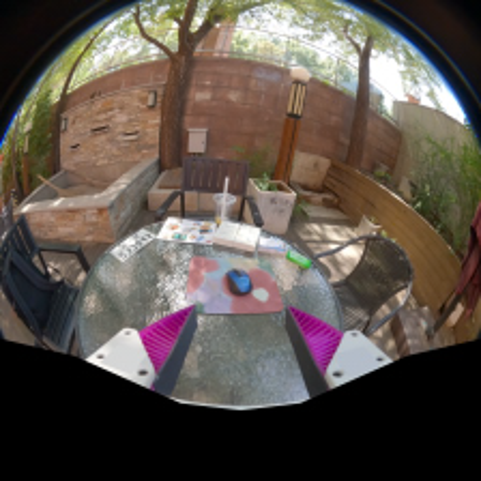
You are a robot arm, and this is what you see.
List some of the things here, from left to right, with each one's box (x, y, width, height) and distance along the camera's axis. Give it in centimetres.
- black metal chair: [155, 157, 109, 71], 125.5 cm
- floral mouse pad: [187, 256, 96, 58], 49.1 cm
- clear plastic cup: [213, 193, 23, 32], 70.2 cm
- open book: [213, 221, 49, 30], 67.4 cm
- blue computer mouse: [225, 268, 26, 28], 48.3 cm
- white planter box: [245, 178, 51, 56], 193.2 cm
- wooden lamp post: [273, 67, 38, 116], 205.0 cm
- green plastic object: [286, 249, 25, 19], 62.6 cm
- black metal chair: [314, 236, 100, 101], 83.4 cm
- white planter box: [356, 215, 26, 21], 223.5 cm

